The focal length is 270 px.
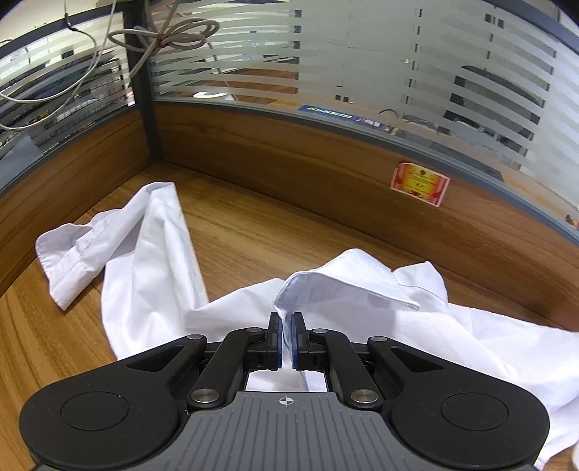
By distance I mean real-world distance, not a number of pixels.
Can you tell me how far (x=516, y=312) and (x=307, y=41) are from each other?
0.439 meters

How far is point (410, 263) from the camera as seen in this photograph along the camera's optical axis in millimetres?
321

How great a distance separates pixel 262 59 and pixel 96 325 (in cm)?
36.1

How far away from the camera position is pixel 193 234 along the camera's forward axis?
0.335 m

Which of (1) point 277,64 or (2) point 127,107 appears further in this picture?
(2) point 127,107

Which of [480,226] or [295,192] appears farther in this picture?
[295,192]

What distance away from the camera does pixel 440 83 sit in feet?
0.653

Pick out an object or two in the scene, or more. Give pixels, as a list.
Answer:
- shirt [362, 311]

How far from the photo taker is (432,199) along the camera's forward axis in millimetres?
274

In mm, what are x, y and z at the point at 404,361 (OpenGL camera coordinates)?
(38, -39, -79)

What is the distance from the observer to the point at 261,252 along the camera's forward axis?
0.322 metres

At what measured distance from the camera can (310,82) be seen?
26.7cm

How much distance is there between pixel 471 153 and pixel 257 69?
26.8 cm

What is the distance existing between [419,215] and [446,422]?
0.943 ft

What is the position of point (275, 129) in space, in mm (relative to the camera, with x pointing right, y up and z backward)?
(-22, 146, -321)

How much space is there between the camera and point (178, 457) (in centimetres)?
3.6

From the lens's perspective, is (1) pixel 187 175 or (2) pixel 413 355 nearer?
(2) pixel 413 355

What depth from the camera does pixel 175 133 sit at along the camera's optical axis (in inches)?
15.95
